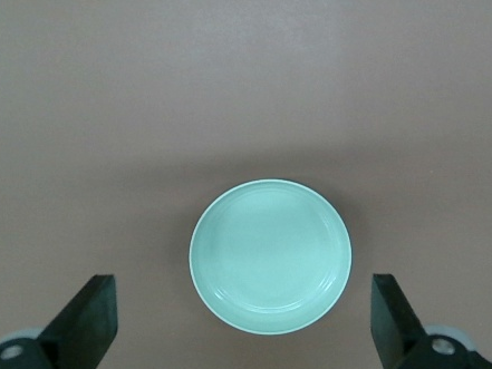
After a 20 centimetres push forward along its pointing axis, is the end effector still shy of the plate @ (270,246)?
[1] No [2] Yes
[2]

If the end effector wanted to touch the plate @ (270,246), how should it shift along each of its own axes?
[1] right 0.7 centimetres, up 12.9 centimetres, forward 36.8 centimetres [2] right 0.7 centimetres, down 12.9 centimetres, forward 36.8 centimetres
[2]

